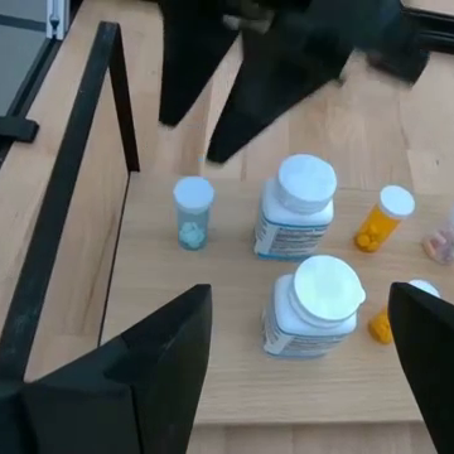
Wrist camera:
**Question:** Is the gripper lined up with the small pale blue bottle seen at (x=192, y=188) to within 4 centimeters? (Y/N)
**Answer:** N

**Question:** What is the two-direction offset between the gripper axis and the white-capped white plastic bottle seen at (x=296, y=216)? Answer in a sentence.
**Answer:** To line the gripper up with the white-capped white plastic bottle seen at (x=296, y=216) in its own frame, it should move 1.3 centimeters to the right and 3.1 centimeters down.

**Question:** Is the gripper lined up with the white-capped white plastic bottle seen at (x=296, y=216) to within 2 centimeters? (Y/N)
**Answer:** N

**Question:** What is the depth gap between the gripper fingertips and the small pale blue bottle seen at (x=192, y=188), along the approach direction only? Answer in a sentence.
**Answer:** The remaining forward travel before the fingers are even with the small pale blue bottle seen at (x=192, y=188) is 16.8 centimeters.

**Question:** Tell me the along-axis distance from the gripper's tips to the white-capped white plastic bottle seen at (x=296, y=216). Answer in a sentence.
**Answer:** Depth-wise, along the approach, the white-capped white plastic bottle seen at (x=296, y=216) lies in front of the fingers by 16.1 centimeters.

